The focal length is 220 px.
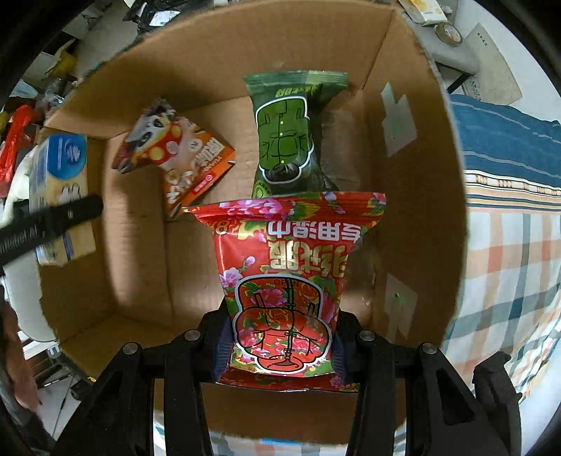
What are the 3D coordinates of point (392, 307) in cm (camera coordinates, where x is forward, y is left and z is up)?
(12.8, -7.8, -4.8)

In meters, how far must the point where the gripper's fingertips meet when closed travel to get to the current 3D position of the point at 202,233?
0.099

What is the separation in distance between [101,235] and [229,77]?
23.5cm

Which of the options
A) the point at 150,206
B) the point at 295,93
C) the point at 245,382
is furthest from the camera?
the point at 150,206

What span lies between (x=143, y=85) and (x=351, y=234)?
19.5 cm

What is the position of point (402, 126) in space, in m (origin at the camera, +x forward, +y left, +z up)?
(0.098, -0.072, 0.065)

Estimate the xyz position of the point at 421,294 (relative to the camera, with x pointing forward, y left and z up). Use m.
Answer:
(0.093, -0.075, -0.030)

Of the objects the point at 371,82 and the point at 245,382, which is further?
the point at 371,82

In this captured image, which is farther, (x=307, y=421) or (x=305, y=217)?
(x=307, y=421)

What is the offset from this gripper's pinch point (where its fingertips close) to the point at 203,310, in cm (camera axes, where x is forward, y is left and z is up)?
(6.5, 7.5, -3.4)

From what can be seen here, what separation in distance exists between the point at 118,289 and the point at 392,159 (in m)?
0.312

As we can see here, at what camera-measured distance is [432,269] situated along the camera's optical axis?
8.4 centimetres

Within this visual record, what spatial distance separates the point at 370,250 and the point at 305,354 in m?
0.110

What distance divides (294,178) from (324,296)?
7.2cm

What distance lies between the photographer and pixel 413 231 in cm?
10.4

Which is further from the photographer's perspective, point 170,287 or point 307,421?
point 170,287

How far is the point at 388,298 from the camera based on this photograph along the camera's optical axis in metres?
0.135

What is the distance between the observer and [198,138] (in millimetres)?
158

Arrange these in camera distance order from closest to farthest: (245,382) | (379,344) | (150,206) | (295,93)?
(379,344) < (245,382) < (295,93) < (150,206)

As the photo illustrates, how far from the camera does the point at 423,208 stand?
91 mm

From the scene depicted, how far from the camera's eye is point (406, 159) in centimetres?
10.2

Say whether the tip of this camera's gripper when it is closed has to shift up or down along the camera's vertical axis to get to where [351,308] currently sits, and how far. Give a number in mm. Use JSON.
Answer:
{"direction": "down", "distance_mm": 24}

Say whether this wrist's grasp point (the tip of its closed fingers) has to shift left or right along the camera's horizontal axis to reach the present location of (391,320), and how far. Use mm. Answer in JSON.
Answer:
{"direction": "right", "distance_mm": 77}

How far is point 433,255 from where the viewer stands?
84 mm

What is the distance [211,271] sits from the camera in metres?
0.189

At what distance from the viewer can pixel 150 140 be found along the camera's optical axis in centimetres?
13.5

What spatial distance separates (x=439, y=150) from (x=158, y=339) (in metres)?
0.270
